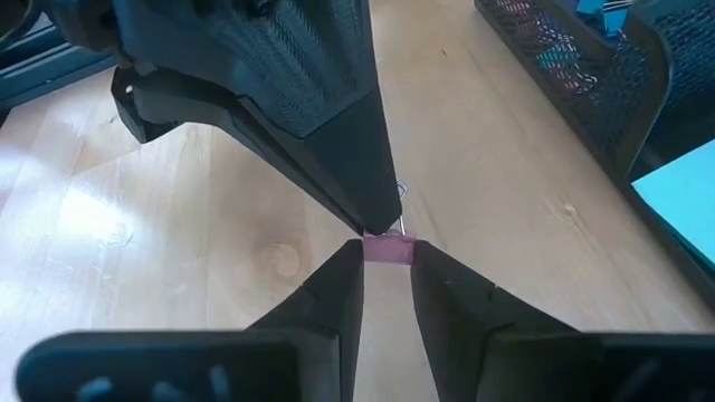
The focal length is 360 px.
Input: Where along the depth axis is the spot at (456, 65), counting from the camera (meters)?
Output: 0.161 m.
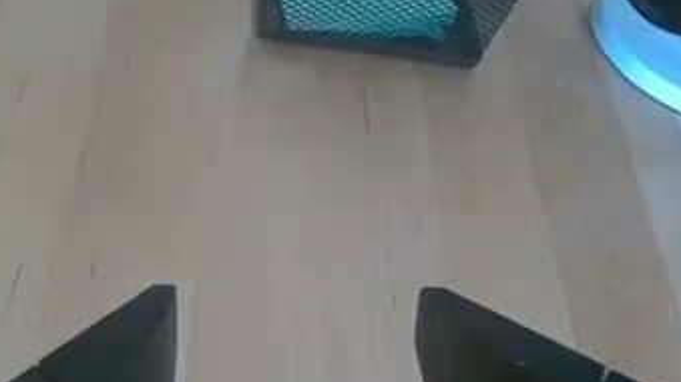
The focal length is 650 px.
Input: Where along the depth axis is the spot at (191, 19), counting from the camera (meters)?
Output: 0.284 m.
